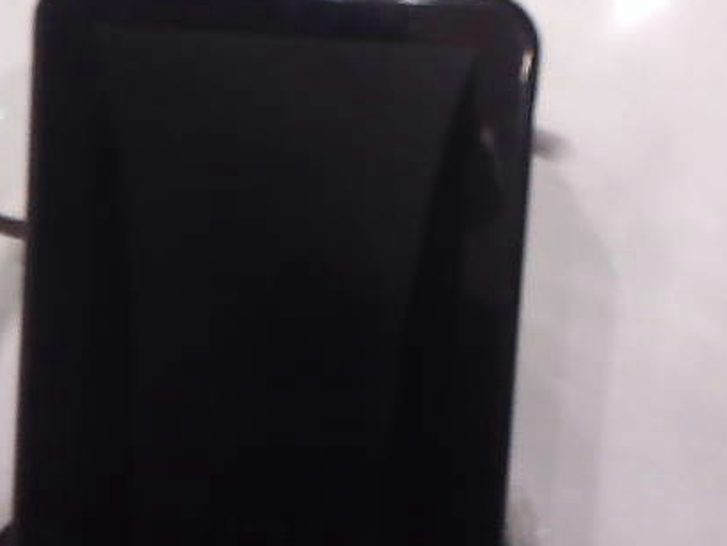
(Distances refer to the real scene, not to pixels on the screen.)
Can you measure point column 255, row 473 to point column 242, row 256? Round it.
2 cm.
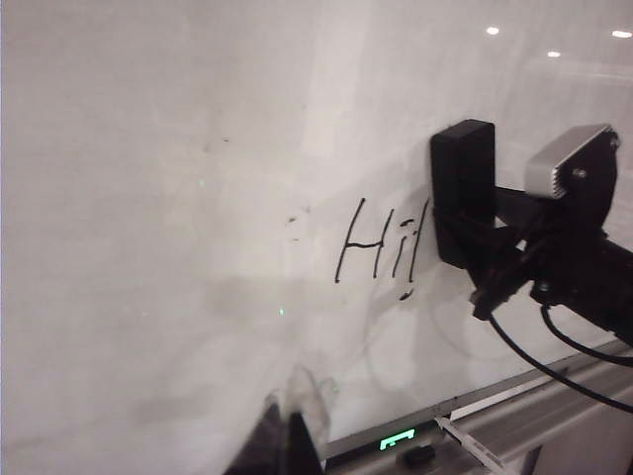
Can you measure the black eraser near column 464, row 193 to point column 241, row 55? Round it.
20 cm.
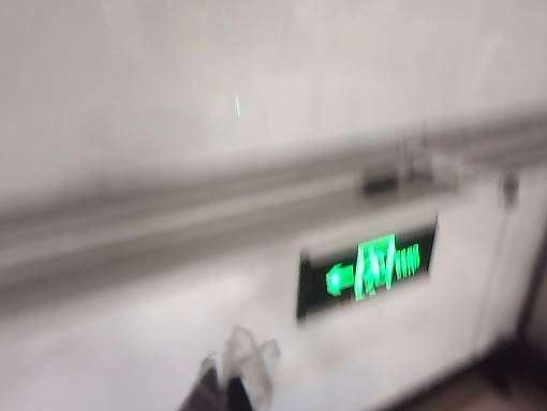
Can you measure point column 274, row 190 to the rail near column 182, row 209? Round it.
8 cm.
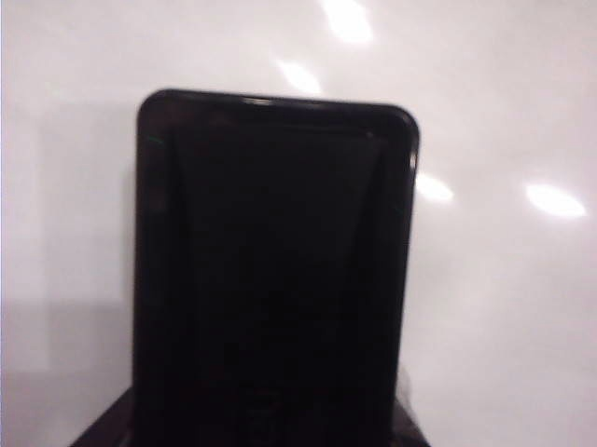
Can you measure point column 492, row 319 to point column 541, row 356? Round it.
2 cm.
